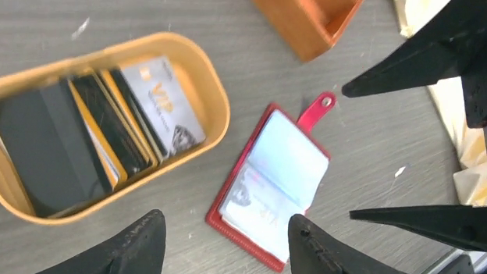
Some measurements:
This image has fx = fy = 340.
**Estimate the left/right move needed to align the gripper with the white credit card @ (257, 210).**
Best guess: 0.029 metres right.

**Quick one: is the card holder @ (324, 104) leftward of the tool tip? Answer yes or no.**
no

**gripper pushed 0.15 metres where it points... still short of the white credit card @ (257, 210)? Answer yes or no.**
no

**Along the approach vector, what's the offset from the TCP to the card holder @ (324, 104)?**
0.240 metres or so.

